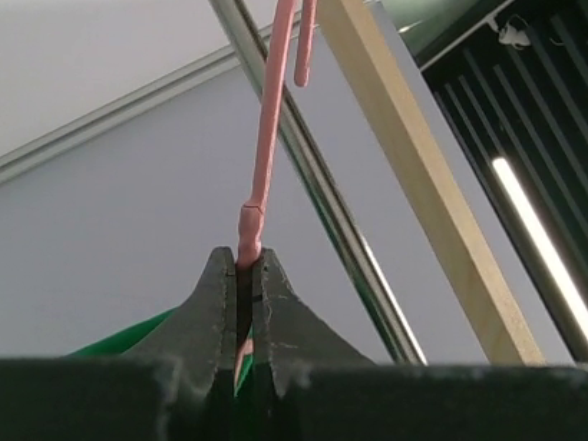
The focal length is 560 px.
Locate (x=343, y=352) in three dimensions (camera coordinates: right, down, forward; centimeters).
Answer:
(0.7, 1.9, 8.2)

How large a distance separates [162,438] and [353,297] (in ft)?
2.620

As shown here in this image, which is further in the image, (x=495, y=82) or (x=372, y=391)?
(x=495, y=82)

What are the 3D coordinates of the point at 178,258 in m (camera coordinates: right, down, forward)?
(-0.164, 0.053, 0.789)

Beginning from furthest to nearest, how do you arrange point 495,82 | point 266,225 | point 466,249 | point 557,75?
point 495,82
point 557,75
point 266,225
point 466,249

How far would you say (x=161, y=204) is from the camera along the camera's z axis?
786 millimetres

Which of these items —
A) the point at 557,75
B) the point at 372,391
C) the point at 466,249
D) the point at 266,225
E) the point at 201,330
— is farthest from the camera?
the point at 557,75

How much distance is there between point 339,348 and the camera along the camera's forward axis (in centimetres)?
8.3

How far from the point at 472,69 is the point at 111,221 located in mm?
2930

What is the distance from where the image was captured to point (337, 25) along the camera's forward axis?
0.178m

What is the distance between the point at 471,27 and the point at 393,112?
3122 mm

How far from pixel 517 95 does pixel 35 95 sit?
9.926 feet

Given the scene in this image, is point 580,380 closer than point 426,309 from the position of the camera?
Yes

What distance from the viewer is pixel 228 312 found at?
0.315ft

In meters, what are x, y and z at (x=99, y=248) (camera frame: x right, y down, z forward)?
(-0.272, 0.039, 0.769)

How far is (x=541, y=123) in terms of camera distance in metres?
3.142

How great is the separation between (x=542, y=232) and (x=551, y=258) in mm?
152

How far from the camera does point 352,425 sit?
0.108 ft

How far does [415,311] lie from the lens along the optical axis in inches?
32.69

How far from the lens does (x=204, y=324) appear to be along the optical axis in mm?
90

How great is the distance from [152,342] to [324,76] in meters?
0.756

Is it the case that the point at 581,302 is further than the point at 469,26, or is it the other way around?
the point at 581,302

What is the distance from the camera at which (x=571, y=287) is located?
331.0 cm
